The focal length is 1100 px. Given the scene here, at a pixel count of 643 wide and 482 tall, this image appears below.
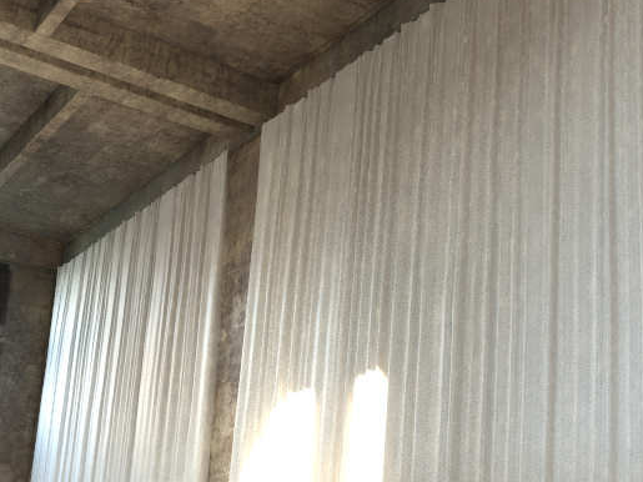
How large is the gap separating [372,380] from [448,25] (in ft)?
13.4

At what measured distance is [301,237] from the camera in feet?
47.3

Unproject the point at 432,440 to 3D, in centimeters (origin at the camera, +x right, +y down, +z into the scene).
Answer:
(113, 203, 1104)

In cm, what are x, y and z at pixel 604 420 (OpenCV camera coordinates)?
(239, 151, 910)

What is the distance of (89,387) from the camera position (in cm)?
1990

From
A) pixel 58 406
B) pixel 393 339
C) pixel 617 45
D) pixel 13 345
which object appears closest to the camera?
pixel 617 45

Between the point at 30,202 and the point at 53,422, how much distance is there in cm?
433

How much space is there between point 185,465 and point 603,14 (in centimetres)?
879

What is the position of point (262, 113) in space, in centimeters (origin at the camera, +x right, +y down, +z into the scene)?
(-85, -184, 1634)

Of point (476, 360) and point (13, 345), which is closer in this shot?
point (476, 360)

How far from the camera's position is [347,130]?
46.4 feet

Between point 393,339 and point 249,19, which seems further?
point 249,19

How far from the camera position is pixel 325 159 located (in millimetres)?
14439

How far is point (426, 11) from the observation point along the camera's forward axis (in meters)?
13.3

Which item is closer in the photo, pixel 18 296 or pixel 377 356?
pixel 377 356

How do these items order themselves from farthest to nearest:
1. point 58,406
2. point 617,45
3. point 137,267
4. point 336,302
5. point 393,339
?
point 58,406
point 137,267
point 336,302
point 393,339
point 617,45

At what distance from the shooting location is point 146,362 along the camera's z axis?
59.0ft

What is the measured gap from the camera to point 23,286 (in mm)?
23558

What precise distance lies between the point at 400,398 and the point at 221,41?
6291 mm

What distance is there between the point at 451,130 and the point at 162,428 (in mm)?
7324

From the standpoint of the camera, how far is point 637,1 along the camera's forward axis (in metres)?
10.1

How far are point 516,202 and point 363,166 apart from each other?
120 inches

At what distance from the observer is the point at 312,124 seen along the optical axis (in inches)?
588
